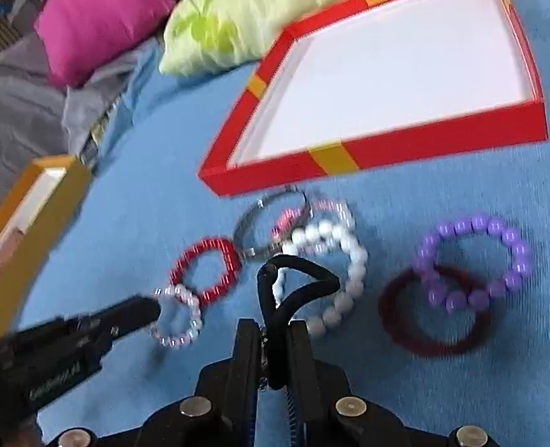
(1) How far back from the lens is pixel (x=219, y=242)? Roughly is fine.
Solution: About 29 centimeters from the camera.
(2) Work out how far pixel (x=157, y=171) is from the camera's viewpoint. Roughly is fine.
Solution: Approximately 47 centimeters.
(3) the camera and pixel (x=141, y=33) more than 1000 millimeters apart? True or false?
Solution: false
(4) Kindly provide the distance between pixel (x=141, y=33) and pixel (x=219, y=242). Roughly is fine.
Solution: They're about 76 centimeters apart.
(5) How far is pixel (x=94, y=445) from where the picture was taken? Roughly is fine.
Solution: Somewhere near 6 centimeters.
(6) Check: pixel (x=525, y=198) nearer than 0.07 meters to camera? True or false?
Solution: false
